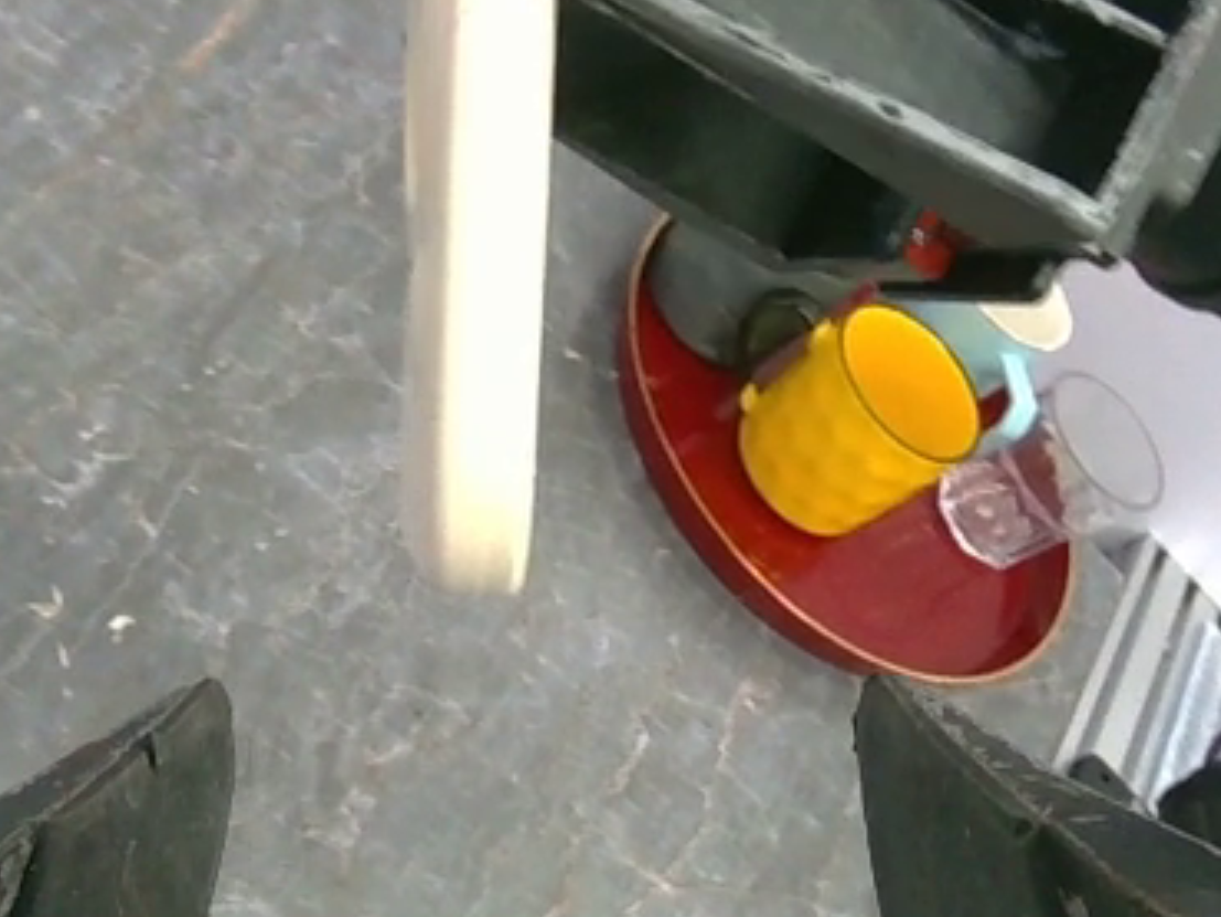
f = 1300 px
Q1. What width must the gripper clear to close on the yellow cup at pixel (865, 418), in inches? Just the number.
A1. 4.5

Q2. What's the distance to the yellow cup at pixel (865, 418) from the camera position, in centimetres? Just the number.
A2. 58.2

